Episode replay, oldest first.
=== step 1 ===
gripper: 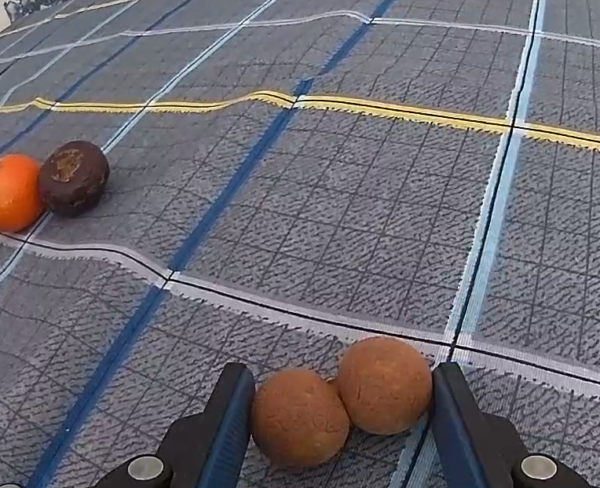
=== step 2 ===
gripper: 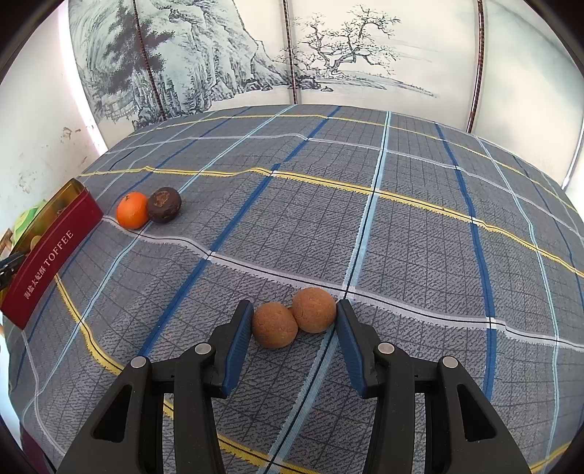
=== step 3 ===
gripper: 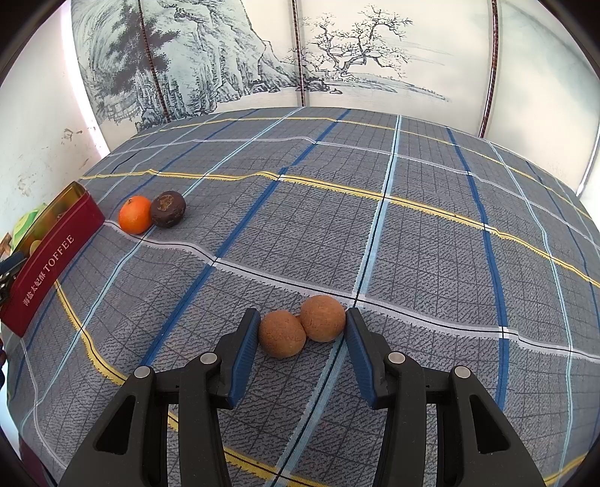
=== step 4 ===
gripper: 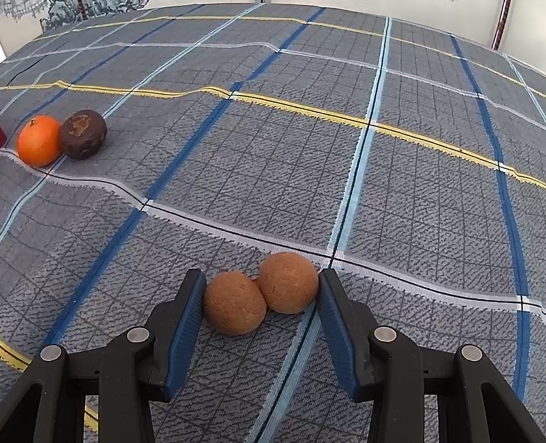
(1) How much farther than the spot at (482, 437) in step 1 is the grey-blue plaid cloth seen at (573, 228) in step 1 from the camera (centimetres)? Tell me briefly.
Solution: Around 6.4 centimetres, I think.
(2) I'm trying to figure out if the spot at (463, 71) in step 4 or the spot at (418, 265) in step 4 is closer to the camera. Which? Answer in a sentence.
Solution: The spot at (418, 265) in step 4 is closer to the camera.
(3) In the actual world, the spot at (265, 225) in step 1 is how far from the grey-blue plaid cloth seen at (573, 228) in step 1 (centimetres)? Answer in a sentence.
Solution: They're about 11.2 centimetres apart.
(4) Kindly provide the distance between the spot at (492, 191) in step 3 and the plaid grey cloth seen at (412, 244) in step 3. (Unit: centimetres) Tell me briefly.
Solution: ~17.1 centimetres
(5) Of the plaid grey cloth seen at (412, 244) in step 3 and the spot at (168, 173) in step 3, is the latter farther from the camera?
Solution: Yes
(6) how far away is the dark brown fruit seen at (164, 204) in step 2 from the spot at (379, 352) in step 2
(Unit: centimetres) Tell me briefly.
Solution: roughly 20.7 centimetres
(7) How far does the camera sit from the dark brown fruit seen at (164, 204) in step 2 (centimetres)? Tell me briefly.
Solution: 18.6 centimetres, roughly.
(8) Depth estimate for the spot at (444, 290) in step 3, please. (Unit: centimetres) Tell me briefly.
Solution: Approximately 13.2 centimetres.
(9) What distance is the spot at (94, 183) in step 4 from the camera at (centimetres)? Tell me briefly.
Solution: 16.8 centimetres.
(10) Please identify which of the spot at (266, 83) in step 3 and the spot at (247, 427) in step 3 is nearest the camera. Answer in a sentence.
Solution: The spot at (247, 427) in step 3 is closest.
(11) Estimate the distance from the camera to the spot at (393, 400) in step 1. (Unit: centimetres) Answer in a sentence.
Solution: I'd estimate 10.7 centimetres.
